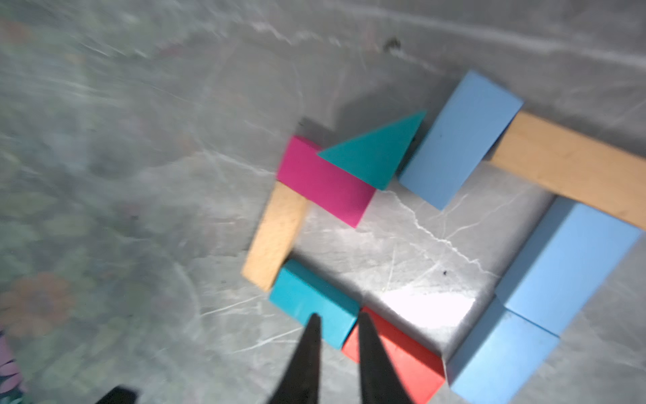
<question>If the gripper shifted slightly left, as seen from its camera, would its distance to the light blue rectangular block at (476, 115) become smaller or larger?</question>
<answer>larger</answer>
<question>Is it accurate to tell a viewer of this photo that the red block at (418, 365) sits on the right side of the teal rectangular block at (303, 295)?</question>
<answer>yes</answer>
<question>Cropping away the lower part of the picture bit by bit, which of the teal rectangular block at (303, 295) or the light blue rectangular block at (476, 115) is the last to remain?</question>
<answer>the light blue rectangular block</answer>
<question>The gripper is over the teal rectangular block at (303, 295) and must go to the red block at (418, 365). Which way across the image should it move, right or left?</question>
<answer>right</answer>
